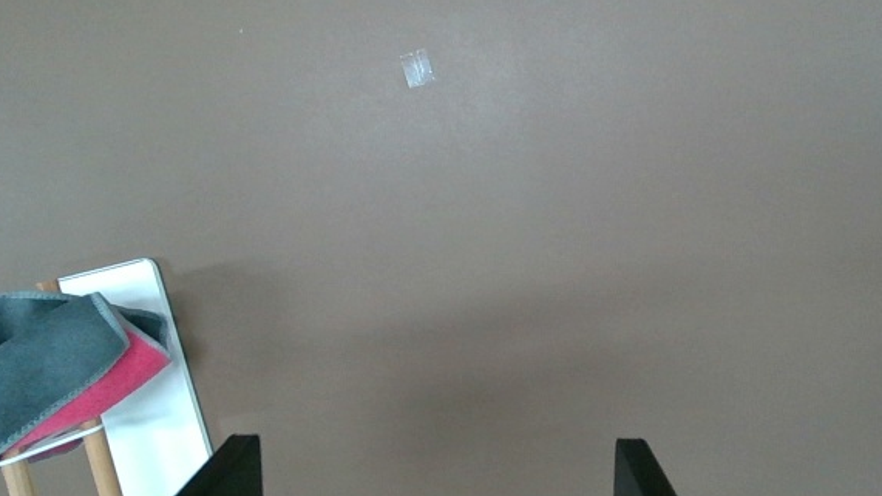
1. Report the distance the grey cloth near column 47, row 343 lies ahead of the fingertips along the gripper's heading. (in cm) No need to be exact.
It's 26 cm.
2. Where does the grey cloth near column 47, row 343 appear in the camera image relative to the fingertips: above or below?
In the camera image, the grey cloth near column 47, row 343 is above the fingertips.
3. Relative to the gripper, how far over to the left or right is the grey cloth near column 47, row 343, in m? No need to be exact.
0.30 m to the left, approximately.
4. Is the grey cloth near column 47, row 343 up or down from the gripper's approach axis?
It's down.
